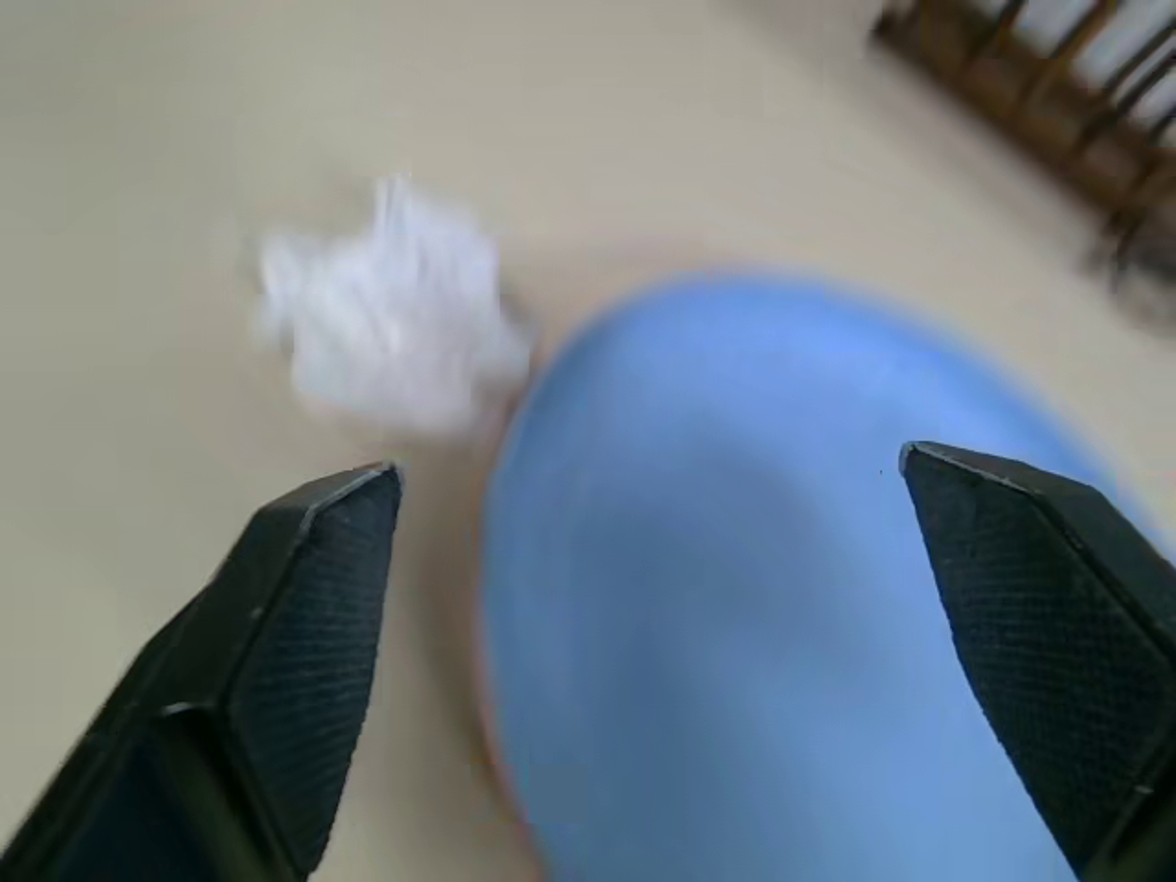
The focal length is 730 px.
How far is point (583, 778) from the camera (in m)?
0.12
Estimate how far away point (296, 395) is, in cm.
16.8
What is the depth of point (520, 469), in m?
0.15
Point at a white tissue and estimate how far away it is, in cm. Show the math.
Pixel: (401, 340)
Edges: (353, 237), (453, 438)
Size in the image = sqrt((453 - 353)**2 + (438 - 237)**2) = 225 px
Real size ~ 4.9 cm
Depth = focal length * real size / size in the image = 730 * 4.9 / 225 = 15.9 cm
